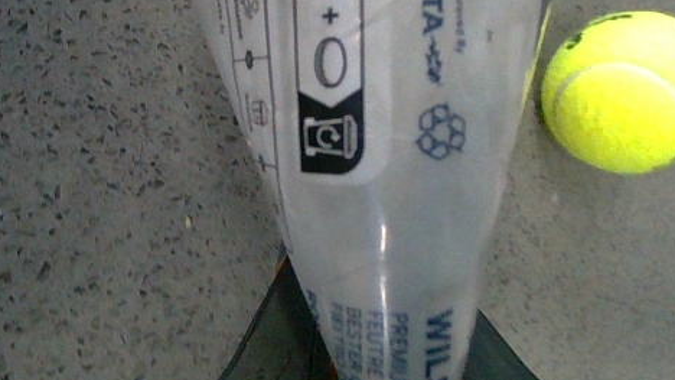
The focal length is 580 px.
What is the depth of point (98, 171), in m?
0.145
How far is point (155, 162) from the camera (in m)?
0.154
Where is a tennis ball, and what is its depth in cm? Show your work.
Location: (635, 87)
Endpoints: (596, 19), (671, 162)
Apparent span = sqrt((671 - 596)**2 + (162 - 19)**2) = 161 px
Physical span ~ 6.2 cm
Distance from the camera = focal length * physical span / apparent span = 580 * 6.2 / 161 = 22.3 cm
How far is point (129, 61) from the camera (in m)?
0.151
